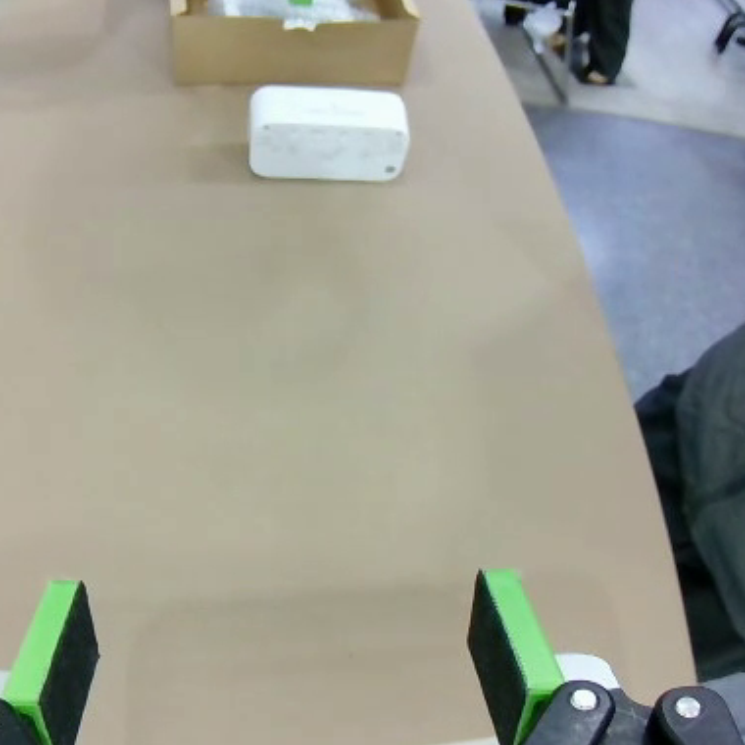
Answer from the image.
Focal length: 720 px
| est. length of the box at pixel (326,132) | 5.4 in |
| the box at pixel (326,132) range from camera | 22.6 in |
